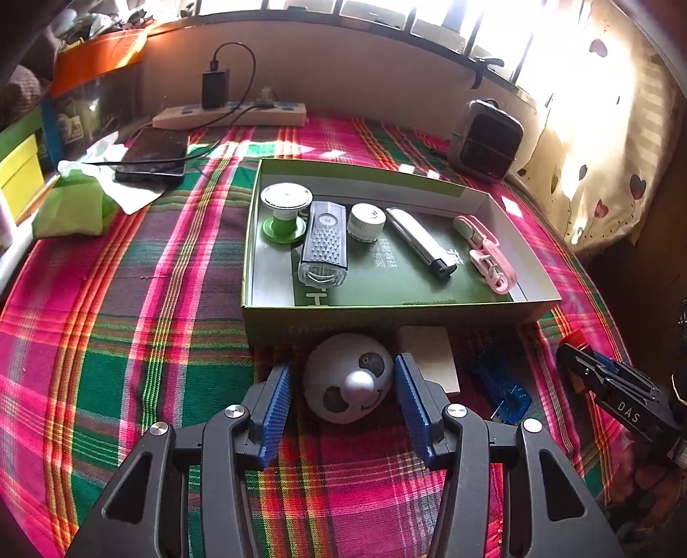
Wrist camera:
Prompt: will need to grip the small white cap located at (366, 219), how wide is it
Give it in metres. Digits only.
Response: 0.027

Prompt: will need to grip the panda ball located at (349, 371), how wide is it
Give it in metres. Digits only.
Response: 0.039

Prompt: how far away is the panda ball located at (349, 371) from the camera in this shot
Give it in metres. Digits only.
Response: 0.110

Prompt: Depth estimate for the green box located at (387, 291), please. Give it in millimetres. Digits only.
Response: 175

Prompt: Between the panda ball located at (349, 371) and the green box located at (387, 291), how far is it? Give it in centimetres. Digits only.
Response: 7.8

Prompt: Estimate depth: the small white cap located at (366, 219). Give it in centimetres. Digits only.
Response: 18.9

